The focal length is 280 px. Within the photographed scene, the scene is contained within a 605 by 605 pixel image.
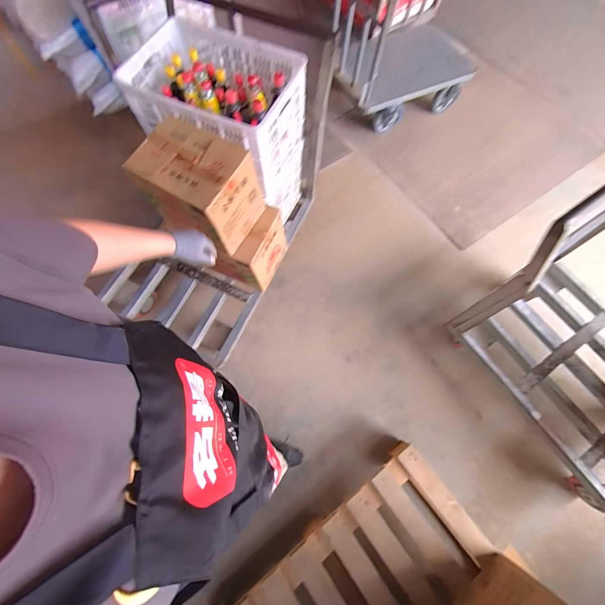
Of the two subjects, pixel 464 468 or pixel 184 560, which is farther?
pixel 464 468

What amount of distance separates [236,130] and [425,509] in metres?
1.465

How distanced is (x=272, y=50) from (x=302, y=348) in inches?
45.19

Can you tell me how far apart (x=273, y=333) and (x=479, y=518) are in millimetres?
1141

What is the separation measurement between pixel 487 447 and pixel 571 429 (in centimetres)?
30.5

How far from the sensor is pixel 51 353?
0.675ft

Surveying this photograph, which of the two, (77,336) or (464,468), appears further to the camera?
(464,468)

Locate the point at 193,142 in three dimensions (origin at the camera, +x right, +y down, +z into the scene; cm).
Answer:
(-31.0, -45.8, 80.8)

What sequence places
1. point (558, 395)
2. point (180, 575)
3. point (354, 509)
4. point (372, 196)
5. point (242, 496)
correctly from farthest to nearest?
point (372, 196), point (558, 395), point (354, 509), point (242, 496), point (180, 575)

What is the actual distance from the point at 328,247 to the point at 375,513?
119.1 centimetres

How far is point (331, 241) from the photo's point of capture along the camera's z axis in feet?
5.088

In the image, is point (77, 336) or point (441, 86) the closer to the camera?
point (77, 336)

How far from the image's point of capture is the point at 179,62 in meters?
0.990

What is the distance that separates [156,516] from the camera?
228 mm

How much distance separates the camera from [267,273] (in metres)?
1.174

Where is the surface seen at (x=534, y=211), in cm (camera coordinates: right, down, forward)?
(138.5, -54.1, 168.5)

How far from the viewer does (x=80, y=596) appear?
0.167 metres

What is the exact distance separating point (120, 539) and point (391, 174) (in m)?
1.910

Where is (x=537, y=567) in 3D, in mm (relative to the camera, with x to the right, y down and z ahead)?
(908, 1022, 1091)

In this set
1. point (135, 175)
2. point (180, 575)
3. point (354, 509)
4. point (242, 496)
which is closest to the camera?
point (180, 575)

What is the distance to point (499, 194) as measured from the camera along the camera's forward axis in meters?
1.757

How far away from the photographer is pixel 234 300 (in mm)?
1433

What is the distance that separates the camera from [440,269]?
1478mm
